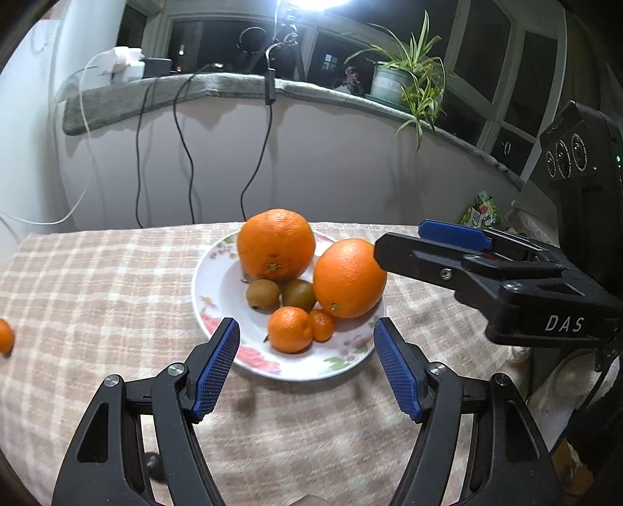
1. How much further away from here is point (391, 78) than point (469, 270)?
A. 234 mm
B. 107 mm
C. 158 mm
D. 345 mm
D. 345 mm
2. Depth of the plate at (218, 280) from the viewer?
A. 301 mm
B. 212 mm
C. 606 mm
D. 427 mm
B. 212 mm
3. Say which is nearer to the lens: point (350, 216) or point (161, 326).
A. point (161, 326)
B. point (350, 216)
A. point (161, 326)
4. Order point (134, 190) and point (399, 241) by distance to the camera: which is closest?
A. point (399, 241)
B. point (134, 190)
A. point (399, 241)
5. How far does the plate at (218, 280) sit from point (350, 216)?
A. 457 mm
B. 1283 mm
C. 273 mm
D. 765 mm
A. 457 mm
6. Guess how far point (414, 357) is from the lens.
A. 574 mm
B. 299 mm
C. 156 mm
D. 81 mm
D. 81 mm
